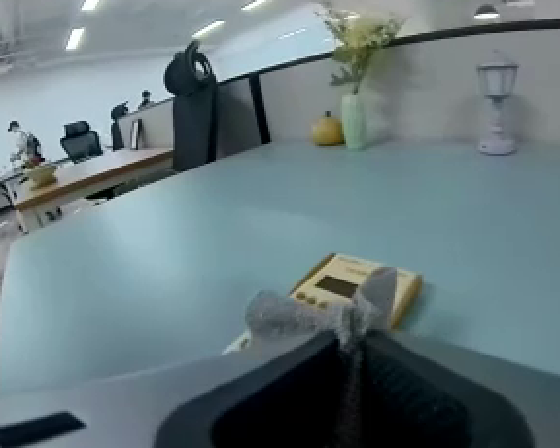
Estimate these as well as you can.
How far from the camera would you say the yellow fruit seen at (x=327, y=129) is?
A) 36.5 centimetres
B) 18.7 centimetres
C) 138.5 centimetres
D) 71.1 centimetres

D) 71.1 centimetres

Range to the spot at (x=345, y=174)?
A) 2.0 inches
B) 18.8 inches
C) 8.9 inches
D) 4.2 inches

B) 18.8 inches

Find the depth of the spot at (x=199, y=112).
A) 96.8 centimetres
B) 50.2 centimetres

A) 96.8 centimetres

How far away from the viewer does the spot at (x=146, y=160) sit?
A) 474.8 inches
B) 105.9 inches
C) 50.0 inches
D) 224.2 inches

C) 50.0 inches

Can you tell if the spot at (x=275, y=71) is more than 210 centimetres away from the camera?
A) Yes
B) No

B) No

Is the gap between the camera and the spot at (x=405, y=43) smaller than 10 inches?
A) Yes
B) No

B) No

